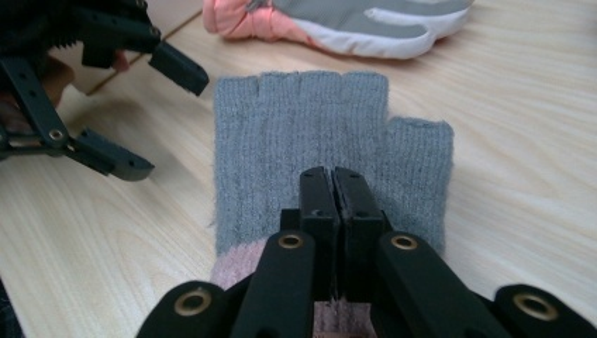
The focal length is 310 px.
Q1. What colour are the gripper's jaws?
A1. The gripper's jaws are black.

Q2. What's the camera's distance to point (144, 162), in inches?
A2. approx. 7.0 in

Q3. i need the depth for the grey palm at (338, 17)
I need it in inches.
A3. approx. 8.9 in

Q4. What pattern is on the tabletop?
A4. light wood grain

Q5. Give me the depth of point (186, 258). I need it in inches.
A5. approx. 7.0 in

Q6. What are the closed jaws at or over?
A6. a knitted fingerless glove

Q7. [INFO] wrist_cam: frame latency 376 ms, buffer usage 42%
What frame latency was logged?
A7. 376 ms

